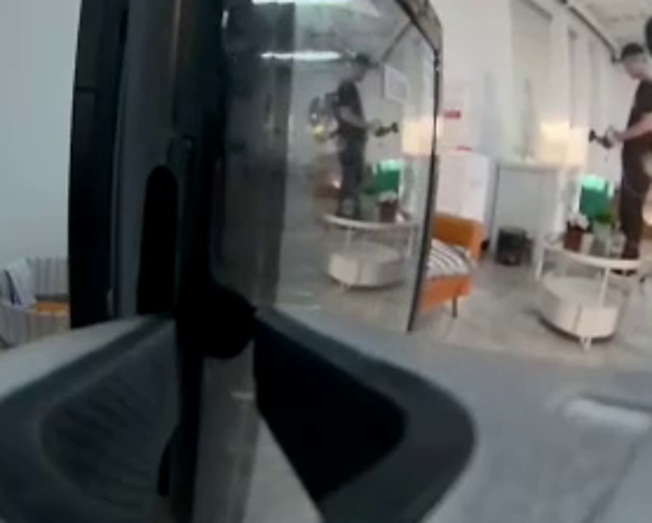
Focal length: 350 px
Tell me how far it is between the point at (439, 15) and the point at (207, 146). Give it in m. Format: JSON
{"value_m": 3.23}
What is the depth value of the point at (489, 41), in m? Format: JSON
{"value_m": 3.01}
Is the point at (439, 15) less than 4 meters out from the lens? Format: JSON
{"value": true}
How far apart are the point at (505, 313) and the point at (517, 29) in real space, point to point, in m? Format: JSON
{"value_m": 2.96}
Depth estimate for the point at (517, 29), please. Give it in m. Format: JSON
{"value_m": 3.32}
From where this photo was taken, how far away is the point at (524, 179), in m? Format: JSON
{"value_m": 3.34}
